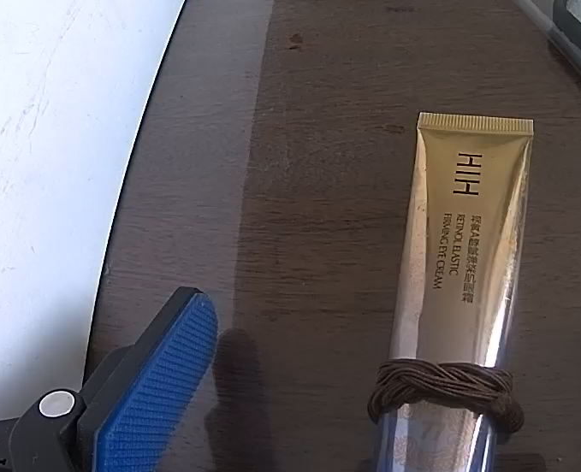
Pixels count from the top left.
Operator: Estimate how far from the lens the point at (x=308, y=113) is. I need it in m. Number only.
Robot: 0.163
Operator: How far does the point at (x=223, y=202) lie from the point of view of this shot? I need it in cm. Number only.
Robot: 15.4
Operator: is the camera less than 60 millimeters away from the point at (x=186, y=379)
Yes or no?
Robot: No.
